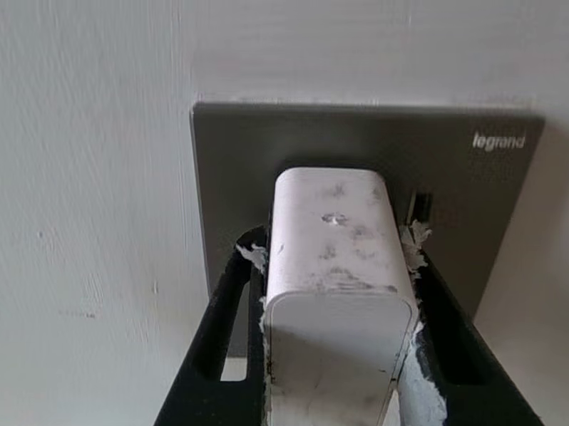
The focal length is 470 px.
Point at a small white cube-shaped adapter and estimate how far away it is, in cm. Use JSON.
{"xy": [340, 296], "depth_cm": 8.5}
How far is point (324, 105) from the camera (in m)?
0.116
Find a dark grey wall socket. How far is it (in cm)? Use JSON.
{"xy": [448, 154], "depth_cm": 11.6}
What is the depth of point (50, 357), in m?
0.170
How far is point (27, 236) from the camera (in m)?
0.142
